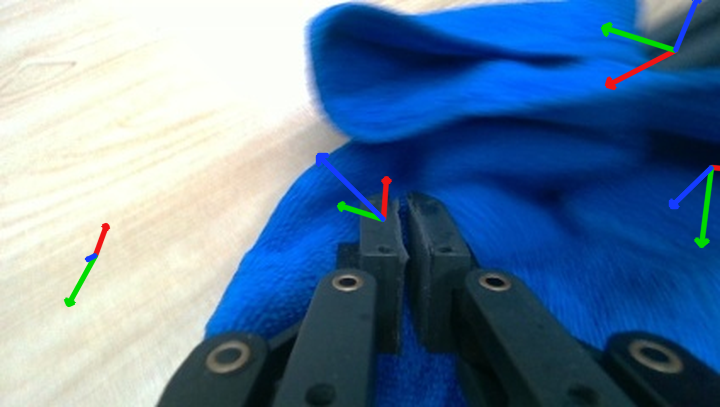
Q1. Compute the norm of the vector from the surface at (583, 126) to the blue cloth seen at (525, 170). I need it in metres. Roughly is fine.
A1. Approximately 0.02 metres.

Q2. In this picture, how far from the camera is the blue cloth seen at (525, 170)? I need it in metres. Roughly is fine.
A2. Around 0.11 metres.

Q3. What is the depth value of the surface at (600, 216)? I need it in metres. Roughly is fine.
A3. It's about 0.11 metres away.

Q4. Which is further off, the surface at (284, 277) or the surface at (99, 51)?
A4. The farther one is the surface at (99, 51).

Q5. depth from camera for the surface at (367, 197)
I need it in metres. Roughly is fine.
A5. The depth is 0.10 metres.

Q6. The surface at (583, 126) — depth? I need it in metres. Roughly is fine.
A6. Roughly 0.11 metres.

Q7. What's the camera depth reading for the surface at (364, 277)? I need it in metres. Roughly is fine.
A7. About 0.07 metres from the camera.

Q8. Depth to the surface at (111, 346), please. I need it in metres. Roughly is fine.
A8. That's 0.10 metres.

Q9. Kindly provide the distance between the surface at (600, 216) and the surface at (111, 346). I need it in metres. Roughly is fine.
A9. Close to 0.14 metres.

